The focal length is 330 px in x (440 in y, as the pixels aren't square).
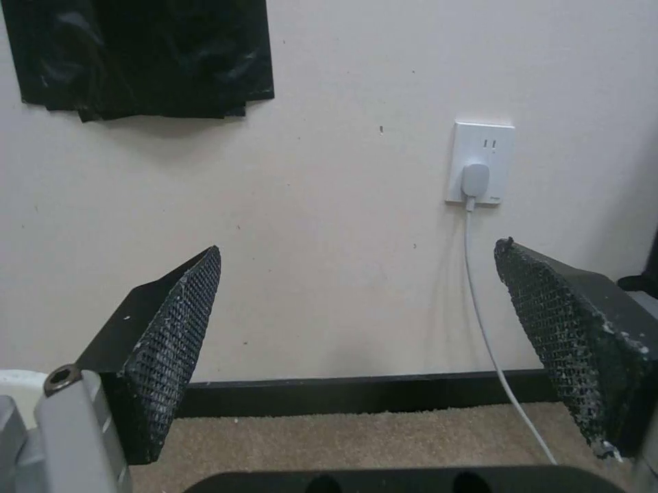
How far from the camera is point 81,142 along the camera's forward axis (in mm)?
448

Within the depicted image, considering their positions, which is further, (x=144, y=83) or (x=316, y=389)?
(x=316, y=389)

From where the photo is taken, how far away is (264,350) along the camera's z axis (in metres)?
0.569

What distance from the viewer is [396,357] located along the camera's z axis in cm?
58.9

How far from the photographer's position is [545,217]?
0.522 m

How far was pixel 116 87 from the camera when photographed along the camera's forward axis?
0.416 metres

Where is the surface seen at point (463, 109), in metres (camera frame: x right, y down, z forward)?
(0.189, -0.147, 0.465)

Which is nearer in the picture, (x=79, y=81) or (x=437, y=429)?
(x=79, y=81)

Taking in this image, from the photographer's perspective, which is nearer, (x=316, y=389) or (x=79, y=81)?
(x=79, y=81)

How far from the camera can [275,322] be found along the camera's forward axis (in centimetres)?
55.4

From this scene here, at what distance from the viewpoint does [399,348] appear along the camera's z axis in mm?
583

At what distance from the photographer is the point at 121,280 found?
514 mm

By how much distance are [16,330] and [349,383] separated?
1.786 ft

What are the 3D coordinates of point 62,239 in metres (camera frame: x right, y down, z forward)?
(-0.395, -0.009, 0.487)

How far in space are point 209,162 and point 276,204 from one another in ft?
0.340

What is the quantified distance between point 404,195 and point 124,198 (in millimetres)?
410

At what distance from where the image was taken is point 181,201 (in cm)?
48.4

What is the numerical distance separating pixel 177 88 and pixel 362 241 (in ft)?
0.986

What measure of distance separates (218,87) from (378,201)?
0.250 m

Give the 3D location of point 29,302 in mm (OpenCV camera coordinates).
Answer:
(-466, 64, 511)

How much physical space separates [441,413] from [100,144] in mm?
640
